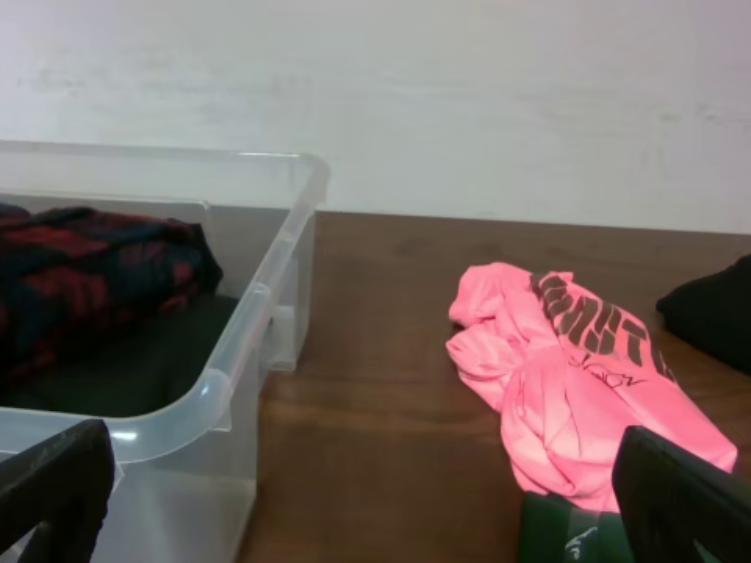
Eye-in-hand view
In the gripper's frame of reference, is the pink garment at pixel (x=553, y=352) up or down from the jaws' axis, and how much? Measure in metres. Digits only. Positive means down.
0.110
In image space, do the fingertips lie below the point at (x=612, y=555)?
no
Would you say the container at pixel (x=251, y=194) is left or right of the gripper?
left
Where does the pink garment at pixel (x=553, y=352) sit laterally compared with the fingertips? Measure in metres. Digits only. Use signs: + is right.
0.123
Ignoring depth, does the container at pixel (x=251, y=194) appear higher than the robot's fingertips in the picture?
yes
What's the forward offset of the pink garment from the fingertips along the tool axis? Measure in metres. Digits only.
0.210
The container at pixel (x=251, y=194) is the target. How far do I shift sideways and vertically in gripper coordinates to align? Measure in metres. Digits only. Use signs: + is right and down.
-0.086, 0.029
